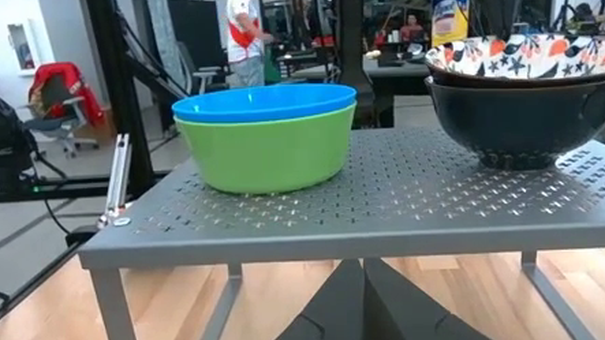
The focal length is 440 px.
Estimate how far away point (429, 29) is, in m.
1.367
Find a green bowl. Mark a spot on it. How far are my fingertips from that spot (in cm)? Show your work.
Where the fingertips would meet: at (367, 276), depth ≈ 10.9 cm
Green bowl: at (280, 156), depth ≈ 24.8 cm
Ahead = object depth − fingertip depth = 24.8 − 10.9 = 13.9 cm
Right of the fingertips ≈ -3.5 cm
Down from the fingertips ≈ -4.3 cm
Total distance = √(ahead² + right² + down²) = √(13.9² + (-3.5)² + (-4.3)²) = 15.0 cm
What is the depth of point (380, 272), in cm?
9.5
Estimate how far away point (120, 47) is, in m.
0.696
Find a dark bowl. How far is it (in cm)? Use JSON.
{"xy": [518, 124], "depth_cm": 23.4}
